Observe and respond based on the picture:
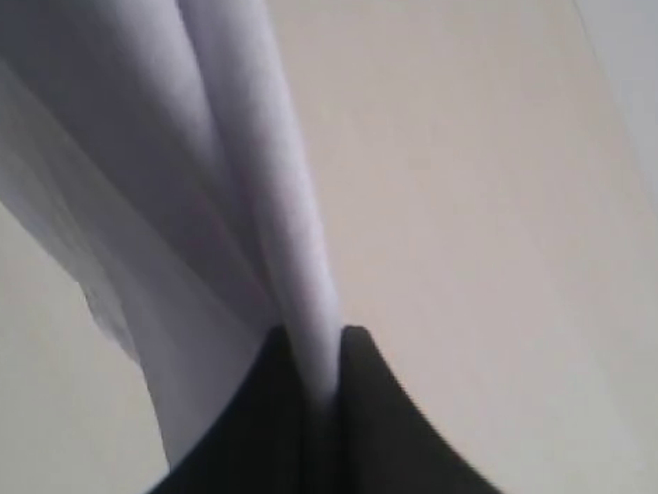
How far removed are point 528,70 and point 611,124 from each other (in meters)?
0.114

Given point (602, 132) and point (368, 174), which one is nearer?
point (368, 174)

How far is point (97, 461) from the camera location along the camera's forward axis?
406mm

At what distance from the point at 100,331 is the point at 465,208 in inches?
11.54

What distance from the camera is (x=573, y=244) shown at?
24.32 inches

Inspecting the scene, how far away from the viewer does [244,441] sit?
0.083 metres

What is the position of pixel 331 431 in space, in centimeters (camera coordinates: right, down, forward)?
(0.0, 2.6, 10.2)

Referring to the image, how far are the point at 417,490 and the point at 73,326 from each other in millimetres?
360

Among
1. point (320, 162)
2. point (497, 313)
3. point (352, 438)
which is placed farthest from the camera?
point (497, 313)

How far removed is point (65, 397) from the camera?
0.396m

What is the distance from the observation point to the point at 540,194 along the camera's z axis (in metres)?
0.598

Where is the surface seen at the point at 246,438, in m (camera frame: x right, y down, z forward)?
(-0.010, 0.022, 0.083)

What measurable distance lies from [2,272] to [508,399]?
39.2 centimetres

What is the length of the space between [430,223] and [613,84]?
246mm

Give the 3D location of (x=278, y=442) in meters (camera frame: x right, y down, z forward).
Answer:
(-0.006, 0.023, 0.083)

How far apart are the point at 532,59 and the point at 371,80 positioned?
0.176m

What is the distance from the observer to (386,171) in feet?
1.681

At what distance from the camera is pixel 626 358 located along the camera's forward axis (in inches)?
25.70

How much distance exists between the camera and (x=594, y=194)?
63.4cm

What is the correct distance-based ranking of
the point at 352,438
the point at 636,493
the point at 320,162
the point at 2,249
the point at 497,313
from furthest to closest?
the point at 636,493
the point at 497,313
the point at 320,162
the point at 2,249
the point at 352,438

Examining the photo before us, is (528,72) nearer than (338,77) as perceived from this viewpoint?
No

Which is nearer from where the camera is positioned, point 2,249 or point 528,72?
point 2,249

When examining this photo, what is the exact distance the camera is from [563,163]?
0.613 m
